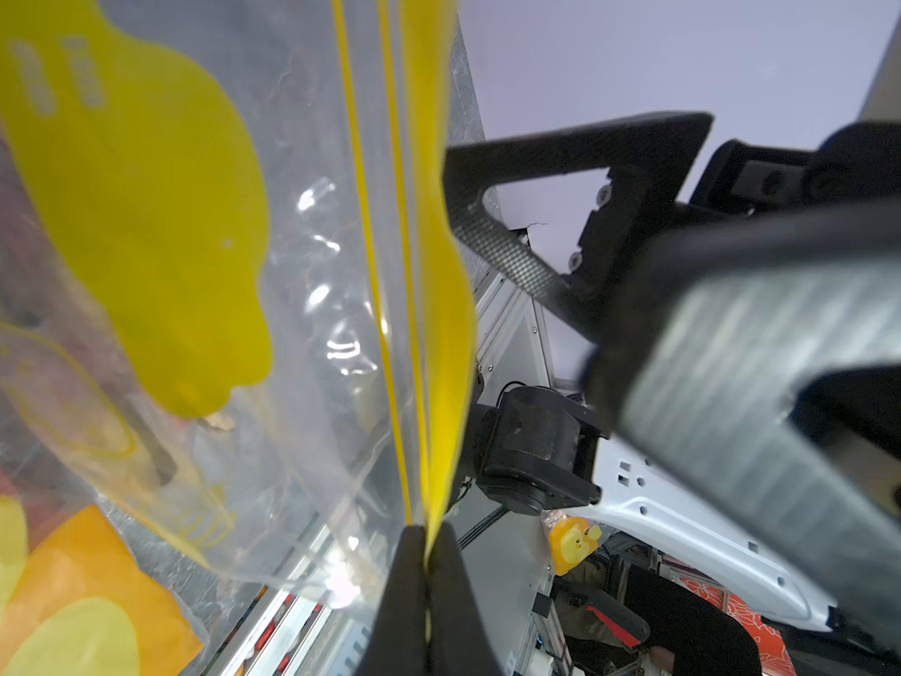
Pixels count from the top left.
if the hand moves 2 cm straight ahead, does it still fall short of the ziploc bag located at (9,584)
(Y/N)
N
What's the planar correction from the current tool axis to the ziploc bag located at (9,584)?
left by 12.5 cm; down by 3.0 cm
